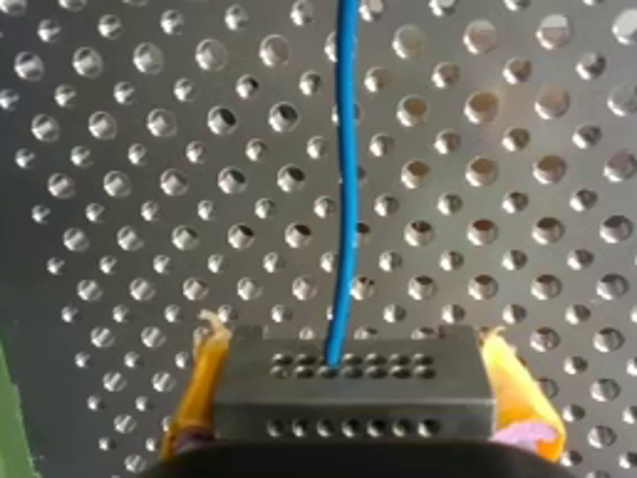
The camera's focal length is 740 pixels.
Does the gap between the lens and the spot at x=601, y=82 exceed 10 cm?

Yes.

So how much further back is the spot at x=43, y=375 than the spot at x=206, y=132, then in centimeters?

Around 5.5 cm.

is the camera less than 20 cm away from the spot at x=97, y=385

No.

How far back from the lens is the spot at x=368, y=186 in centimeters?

Around 23.7 cm.

